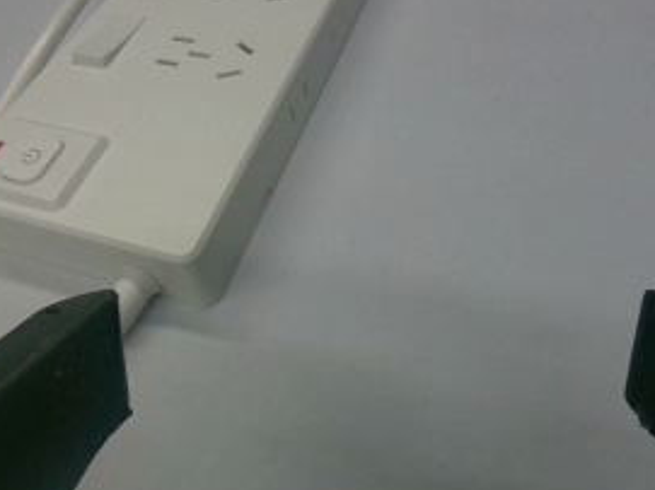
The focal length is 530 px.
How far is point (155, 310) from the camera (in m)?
0.156
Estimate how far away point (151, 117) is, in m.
0.164
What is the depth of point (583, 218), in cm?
16.6
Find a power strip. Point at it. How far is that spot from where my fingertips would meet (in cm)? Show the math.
Where the fingertips would meet: pixel (367, 305), depth ≈ 11.2 cm
Power strip: pixel (117, 175), depth ≈ 15.2 cm
Ahead = object depth - fingertip depth = 15.2 - 11.2 = 4.0 cm
Right of the fingertips ≈ -6.9 cm
Down from the fingertips ≈ -3.5 cm
Distance = sqrt(ahead^2 + right^2 + down^2) = sqrt(4.0^2 + (-6.9)^2 + (-3.5)^2) = 8.7 cm
